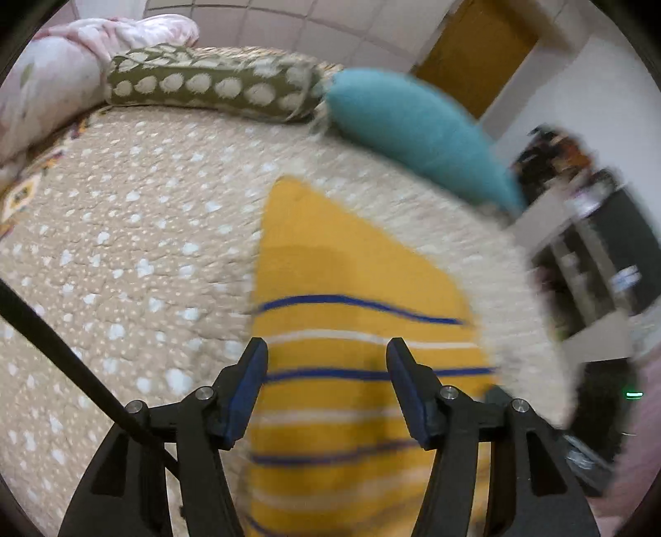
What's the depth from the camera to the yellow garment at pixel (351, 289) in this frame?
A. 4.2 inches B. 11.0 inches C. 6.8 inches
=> C.
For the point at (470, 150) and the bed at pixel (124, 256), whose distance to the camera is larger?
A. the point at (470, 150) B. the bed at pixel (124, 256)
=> A.
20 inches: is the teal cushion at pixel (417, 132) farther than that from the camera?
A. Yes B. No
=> B.
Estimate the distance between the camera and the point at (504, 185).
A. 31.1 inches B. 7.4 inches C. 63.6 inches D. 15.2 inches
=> D.
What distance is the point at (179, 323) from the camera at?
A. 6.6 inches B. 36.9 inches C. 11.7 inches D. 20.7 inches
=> A.
